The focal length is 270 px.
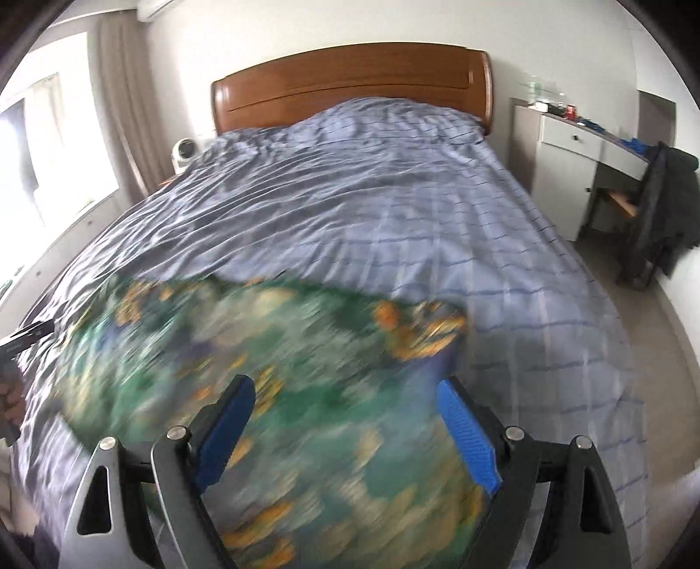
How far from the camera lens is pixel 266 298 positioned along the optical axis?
269 mm

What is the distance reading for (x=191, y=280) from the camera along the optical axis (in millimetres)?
312

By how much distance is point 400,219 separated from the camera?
1.602 feet

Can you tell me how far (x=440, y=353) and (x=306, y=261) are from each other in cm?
27.6

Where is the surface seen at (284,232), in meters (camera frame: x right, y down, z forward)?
(-0.116, -0.132, 0.493)

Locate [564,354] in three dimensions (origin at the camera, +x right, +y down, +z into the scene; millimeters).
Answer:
(249, 60, 228)

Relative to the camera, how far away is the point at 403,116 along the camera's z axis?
3.349 feet

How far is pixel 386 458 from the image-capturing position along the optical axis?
14.9cm

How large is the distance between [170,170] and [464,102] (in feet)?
7.951

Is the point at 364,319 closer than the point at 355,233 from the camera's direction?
Yes

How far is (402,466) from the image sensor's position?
14.4 cm

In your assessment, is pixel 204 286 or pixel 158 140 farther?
pixel 158 140

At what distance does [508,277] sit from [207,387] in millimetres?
377

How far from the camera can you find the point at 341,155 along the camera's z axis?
3.096 ft

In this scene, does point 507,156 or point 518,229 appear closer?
point 518,229

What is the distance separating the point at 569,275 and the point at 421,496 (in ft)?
1.272

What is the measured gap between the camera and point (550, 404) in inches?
7.91
